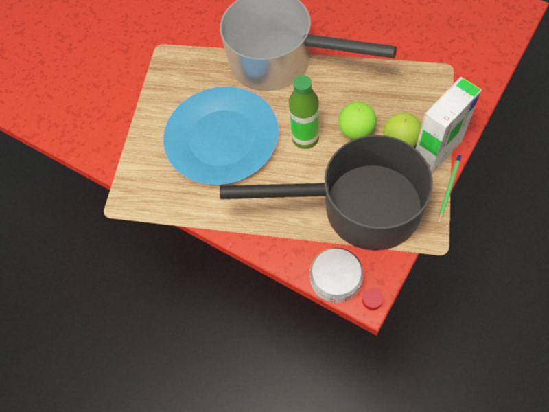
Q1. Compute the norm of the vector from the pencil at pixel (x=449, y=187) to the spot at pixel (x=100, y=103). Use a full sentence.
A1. A string stretched from the pencil at pixel (x=449, y=187) to the spot at pixel (x=100, y=103) would measure 68.7 cm.

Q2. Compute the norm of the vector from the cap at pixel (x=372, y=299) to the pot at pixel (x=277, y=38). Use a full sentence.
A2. A string stretched from the cap at pixel (x=372, y=299) to the pot at pixel (x=277, y=38) would measure 57.9 cm.

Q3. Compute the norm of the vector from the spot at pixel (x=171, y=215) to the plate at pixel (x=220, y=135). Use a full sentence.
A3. A string stretched from the spot at pixel (x=171, y=215) to the plate at pixel (x=220, y=135) would measure 18.0 cm.

